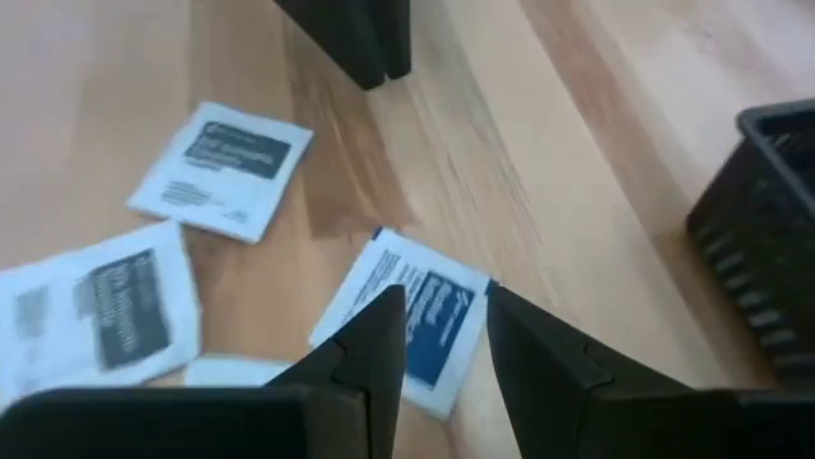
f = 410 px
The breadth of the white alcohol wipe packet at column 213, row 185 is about 5.3 cm.
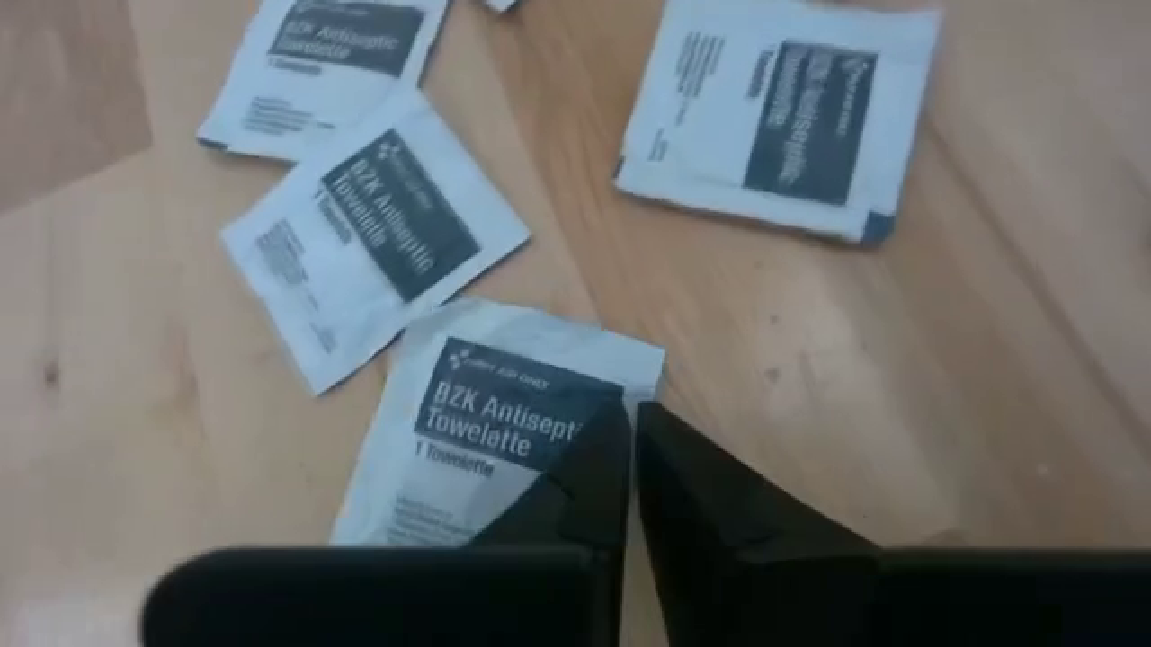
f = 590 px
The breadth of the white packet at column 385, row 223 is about 5.7 cm.
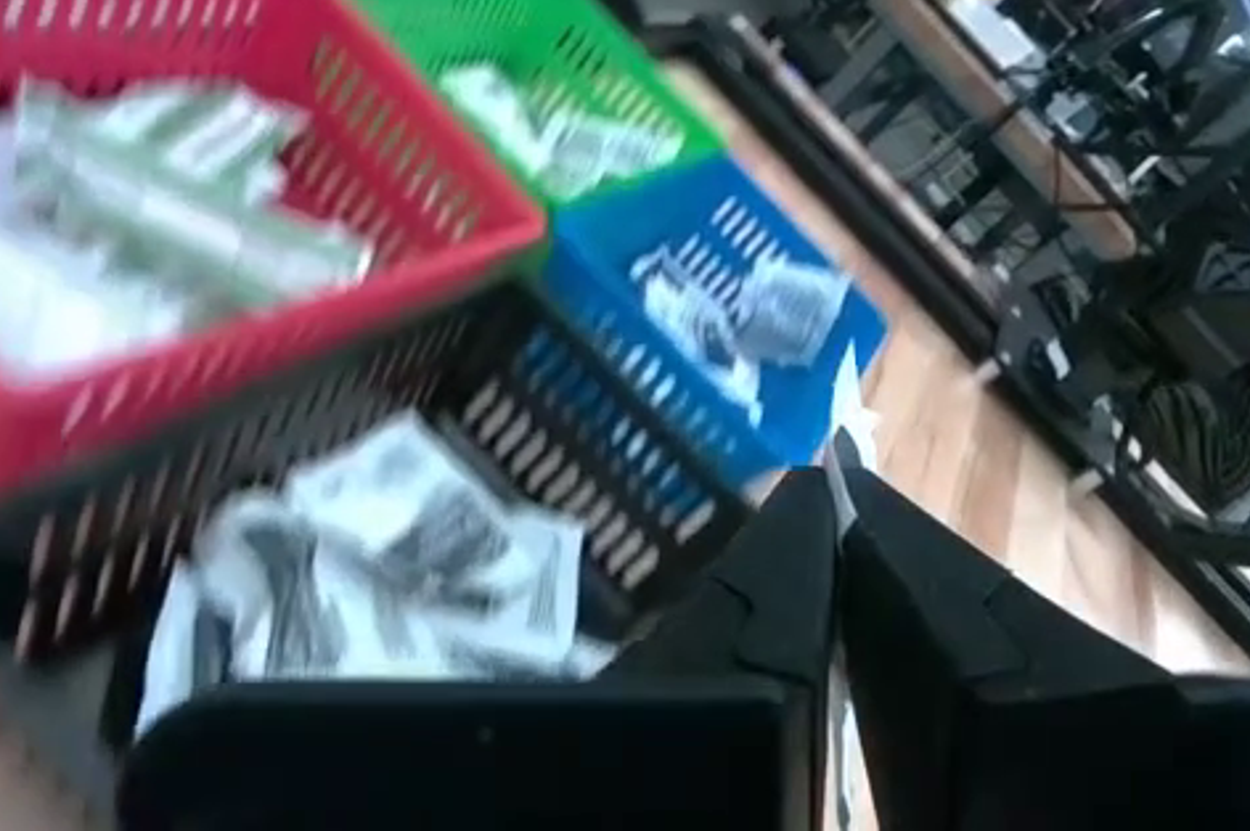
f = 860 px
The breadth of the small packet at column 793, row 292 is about 4.4 cm.
